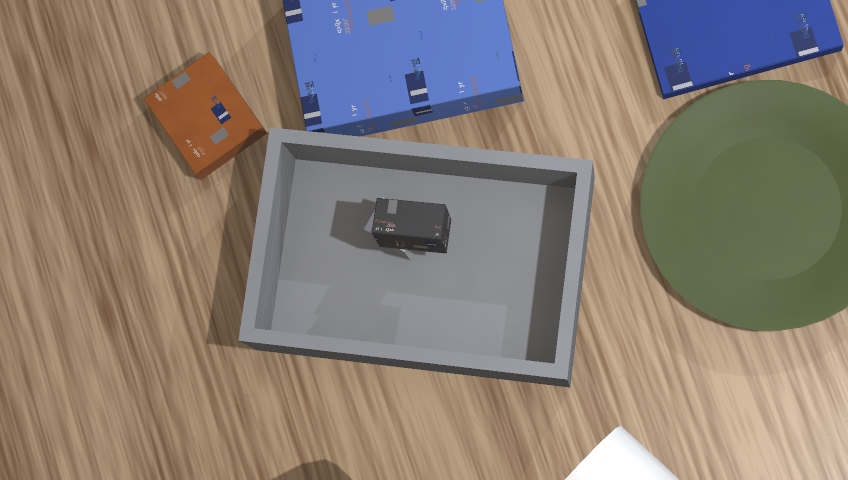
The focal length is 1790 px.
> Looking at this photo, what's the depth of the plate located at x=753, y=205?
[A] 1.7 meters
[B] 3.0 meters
[A]
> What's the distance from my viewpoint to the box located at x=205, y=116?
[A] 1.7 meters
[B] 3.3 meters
[A]
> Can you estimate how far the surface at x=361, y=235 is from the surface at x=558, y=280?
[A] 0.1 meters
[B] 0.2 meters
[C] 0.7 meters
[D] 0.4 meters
[B]
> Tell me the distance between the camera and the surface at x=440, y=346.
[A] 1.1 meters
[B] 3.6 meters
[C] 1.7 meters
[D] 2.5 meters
[C]
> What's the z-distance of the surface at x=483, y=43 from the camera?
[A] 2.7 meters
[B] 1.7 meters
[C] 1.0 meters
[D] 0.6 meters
[B]
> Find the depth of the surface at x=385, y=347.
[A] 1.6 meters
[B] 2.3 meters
[A]
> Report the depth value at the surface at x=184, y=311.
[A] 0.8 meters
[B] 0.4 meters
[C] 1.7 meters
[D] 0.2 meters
[C]
